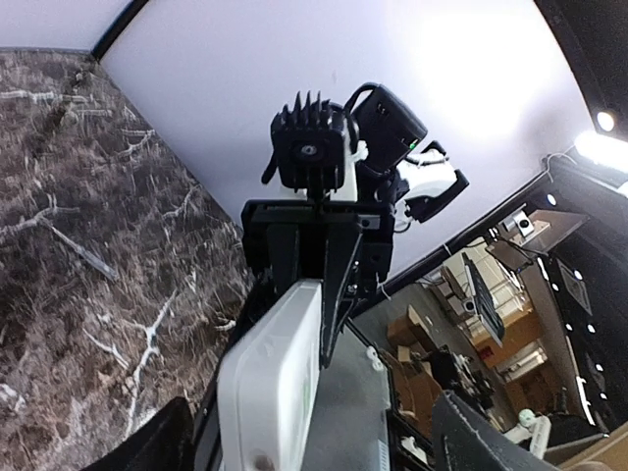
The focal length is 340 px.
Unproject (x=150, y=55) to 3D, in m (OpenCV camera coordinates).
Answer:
(-0.401, -0.468, 0.720)

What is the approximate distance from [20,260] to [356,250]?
376 millimetres

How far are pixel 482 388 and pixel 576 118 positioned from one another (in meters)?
3.56

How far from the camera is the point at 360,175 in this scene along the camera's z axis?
0.883 ft

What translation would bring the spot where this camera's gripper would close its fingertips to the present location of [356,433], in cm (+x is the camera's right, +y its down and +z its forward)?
(10.8, 37.4, 55.1)

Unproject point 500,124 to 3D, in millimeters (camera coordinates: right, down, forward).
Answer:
(472, -272, 690)

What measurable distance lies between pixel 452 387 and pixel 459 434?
11.852ft

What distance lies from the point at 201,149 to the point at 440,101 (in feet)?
1.94

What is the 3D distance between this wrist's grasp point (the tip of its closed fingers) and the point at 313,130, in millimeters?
119

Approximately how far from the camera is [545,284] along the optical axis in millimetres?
4645

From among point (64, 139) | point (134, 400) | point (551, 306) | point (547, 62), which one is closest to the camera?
point (134, 400)

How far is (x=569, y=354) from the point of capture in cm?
398.0

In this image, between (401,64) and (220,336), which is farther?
(401,64)

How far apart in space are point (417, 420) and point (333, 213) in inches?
83.09

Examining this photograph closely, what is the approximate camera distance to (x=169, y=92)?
0.76m

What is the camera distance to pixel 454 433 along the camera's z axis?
7.6 centimetres

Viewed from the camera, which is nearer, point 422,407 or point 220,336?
point 220,336

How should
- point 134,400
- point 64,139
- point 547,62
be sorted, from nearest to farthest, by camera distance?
point 134,400 → point 64,139 → point 547,62

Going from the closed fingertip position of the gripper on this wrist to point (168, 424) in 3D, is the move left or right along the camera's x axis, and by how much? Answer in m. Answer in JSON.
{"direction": "left", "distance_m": 0.040}

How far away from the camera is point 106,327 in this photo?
1.163 feet

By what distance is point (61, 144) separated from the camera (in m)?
0.44

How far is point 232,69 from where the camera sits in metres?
0.72

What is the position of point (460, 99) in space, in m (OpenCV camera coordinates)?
(0.361, -0.320, 0.685)

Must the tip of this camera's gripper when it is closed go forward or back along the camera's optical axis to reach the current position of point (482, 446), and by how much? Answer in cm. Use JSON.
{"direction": "back", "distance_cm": 3.1}

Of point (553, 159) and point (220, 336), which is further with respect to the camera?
point (553, 159)

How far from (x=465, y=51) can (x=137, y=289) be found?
816 mm

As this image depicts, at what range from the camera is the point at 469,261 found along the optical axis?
0.78m
